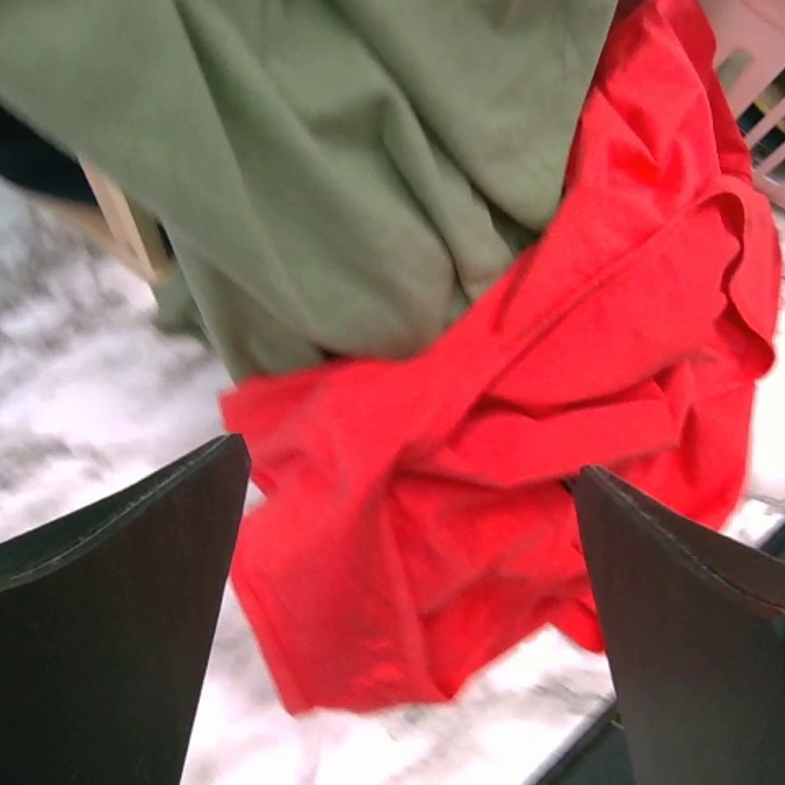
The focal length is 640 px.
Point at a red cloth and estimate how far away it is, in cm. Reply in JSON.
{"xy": [412, 547], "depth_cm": 27.9}
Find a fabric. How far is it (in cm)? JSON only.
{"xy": [347, 164], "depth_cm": 23.2}
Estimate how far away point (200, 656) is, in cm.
12.3
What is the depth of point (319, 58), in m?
0.207
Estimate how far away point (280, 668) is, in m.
0.275
